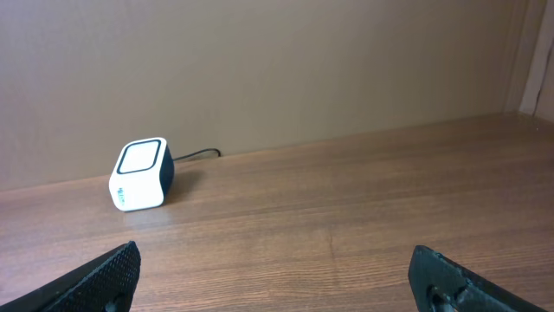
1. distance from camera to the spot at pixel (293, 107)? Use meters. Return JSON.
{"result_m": 0.586}
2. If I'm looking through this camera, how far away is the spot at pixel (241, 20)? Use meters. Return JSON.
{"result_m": 0.512}
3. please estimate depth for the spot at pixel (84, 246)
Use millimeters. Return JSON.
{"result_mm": 418}
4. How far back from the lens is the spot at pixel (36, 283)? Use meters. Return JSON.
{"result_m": 0.364}
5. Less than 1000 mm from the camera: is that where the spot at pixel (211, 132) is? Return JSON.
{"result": true}
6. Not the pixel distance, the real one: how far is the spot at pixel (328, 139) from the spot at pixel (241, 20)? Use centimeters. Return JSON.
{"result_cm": 29.6}
